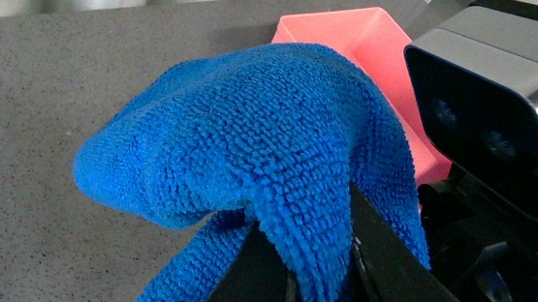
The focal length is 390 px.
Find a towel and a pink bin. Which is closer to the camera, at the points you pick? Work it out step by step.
Towel: at (253, 130), depth ~ 7.7 cm
Pink bin: at (350, 37), depth ~ 69.9 cm
Comparison: 7.7 < 69.9
Closer: towel
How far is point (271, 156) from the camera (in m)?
0.072
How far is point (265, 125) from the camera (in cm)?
7.8
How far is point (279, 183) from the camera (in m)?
0.069
